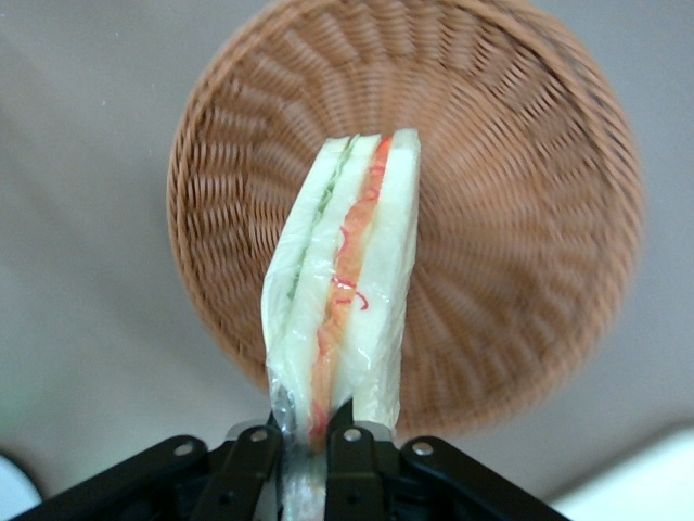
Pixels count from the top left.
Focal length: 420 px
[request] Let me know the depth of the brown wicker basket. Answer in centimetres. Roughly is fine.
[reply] 27 cm
